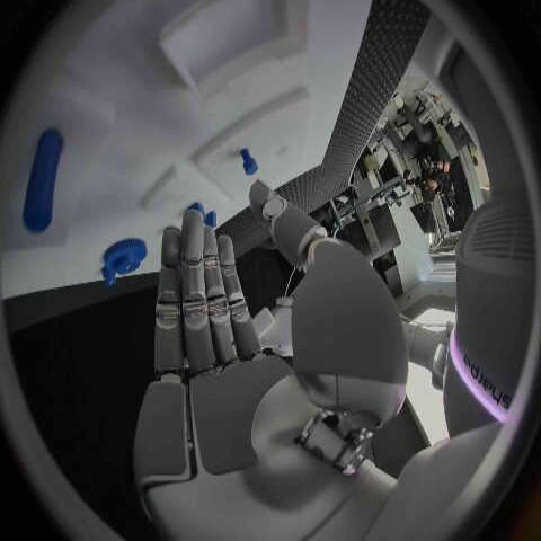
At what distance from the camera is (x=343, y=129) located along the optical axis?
168 mm

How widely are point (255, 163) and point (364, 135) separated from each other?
23.8 cm

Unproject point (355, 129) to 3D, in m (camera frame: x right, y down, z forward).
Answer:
(0.142, -0.179, 0.176)

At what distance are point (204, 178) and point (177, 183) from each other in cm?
2.9

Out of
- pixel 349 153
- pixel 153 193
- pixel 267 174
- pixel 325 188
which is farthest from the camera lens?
pixel 325 188

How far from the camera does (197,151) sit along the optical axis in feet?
0.346

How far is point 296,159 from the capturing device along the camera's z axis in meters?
0.195

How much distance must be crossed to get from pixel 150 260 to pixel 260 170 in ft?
0.738

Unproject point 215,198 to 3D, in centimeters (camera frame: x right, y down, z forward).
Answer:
(-6.7, -7.6, 18.7)

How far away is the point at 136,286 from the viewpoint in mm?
285

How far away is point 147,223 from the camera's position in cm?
14.2

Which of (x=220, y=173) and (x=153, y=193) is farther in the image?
(x=220, y=173)

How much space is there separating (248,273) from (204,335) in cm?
157.6

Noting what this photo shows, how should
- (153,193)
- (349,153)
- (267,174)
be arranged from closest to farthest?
(153,193) → (267,174) → (349,153)

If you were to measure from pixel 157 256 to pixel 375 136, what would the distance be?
141.4 cm

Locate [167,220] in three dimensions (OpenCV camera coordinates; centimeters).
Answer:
(-12.6, -5.0, 16.4)

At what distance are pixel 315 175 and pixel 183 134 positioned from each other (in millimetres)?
276

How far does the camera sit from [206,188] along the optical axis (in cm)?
15.7

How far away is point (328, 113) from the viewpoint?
0.413 feet

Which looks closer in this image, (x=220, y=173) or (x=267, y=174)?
(x=220, y=173)

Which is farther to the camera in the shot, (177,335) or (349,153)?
(349,153)

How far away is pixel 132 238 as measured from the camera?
5.63 inches

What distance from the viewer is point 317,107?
11.4 cm
